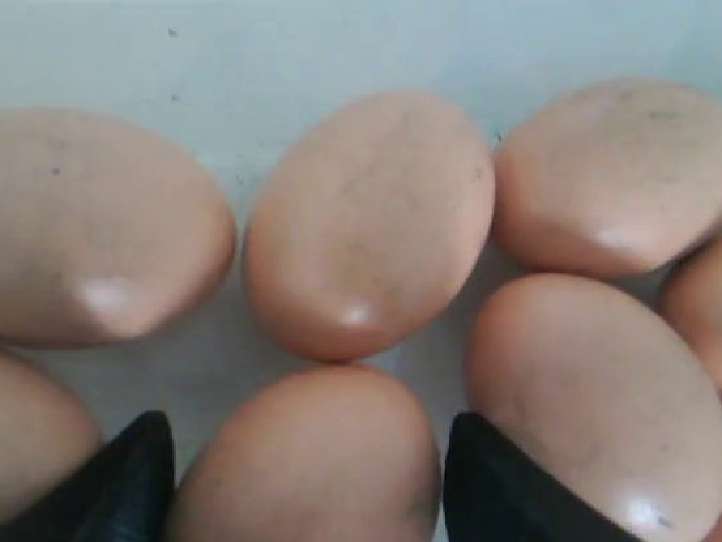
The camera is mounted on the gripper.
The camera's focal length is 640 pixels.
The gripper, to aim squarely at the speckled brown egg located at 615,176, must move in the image up.
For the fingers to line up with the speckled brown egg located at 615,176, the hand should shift 0.055 m to the right.
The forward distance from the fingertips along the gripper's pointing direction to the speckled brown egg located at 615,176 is 0.015 m.
